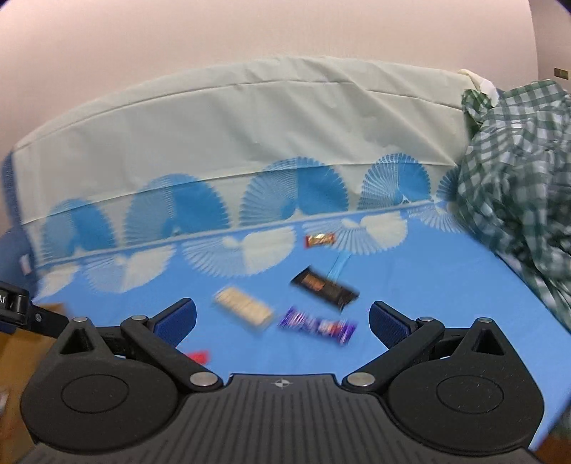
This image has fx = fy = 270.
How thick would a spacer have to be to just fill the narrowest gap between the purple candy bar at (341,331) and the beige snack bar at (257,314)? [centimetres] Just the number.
1.5

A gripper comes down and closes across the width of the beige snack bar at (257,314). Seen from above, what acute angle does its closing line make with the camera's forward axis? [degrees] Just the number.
38

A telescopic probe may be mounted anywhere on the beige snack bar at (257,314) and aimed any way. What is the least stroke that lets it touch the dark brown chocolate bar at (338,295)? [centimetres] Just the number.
8.7

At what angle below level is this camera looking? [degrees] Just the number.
32

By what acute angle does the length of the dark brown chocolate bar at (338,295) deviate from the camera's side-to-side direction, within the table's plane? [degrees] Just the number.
43

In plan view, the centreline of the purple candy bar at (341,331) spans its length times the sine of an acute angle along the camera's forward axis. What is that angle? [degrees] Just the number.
26

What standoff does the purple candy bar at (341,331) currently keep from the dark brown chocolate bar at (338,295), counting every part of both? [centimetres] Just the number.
4.5

